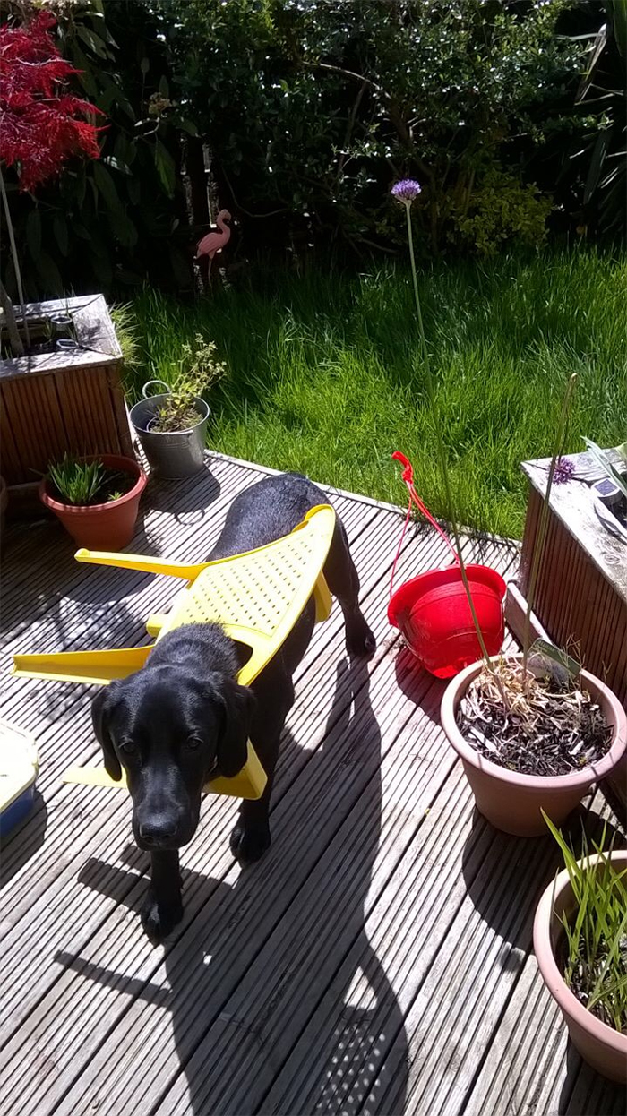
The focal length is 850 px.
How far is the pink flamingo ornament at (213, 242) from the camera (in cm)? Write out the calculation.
Endpoints: (229, 212), (196, 260)
True span ~ 30.3 cm
Span in the image = sqrt((229 - 196)**2 + (260 - 212)**2) = 58 px
Distance from the camera = focal length * true span / span in the image = 850 * 30.3 / 58 = 444.1 cm
